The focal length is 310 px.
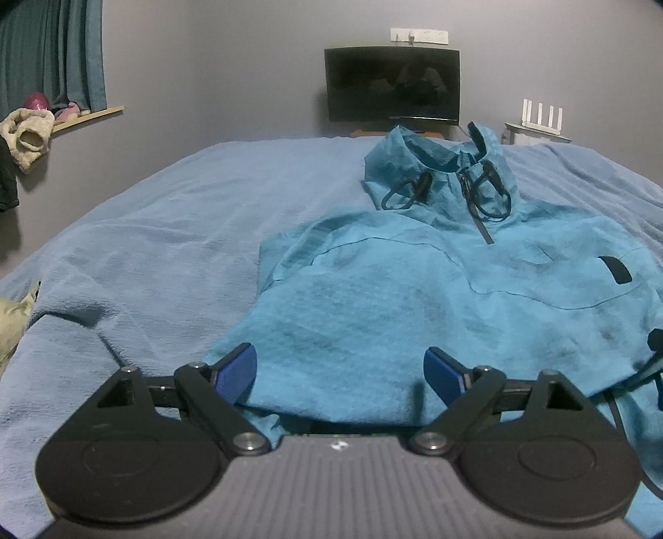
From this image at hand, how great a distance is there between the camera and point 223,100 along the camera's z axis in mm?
1932

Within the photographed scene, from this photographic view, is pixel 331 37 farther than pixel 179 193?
Yes

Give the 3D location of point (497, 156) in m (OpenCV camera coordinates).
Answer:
(0.247, -0.190, 0.401)

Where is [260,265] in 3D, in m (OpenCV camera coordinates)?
(-0.073, -0.015, 0.299)

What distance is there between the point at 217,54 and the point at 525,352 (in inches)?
99.35

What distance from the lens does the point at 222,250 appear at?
33.5cm

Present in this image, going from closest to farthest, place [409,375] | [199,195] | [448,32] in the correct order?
[409,375]
[199,195]
[448,32]

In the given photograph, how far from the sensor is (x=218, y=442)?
6.3 centimetres

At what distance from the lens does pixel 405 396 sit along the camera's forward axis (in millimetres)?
153

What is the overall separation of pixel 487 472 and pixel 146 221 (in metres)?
0.508

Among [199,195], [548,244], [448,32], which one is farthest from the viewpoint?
[448,32]

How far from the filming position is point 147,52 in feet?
4.558

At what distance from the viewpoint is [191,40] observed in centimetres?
167.5

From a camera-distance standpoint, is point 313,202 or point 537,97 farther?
point 537,97

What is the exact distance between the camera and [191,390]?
0.081 metres

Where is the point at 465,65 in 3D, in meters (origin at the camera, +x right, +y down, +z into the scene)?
(0.823, -1.353, 1.486)

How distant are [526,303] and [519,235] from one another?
0.422 ft

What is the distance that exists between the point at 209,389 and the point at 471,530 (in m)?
0.077

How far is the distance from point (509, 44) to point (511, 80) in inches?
10.32

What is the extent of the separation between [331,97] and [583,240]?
5.803 ft

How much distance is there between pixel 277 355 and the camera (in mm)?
166

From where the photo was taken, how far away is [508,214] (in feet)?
1.213

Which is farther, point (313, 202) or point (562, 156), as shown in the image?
point (562, 156)
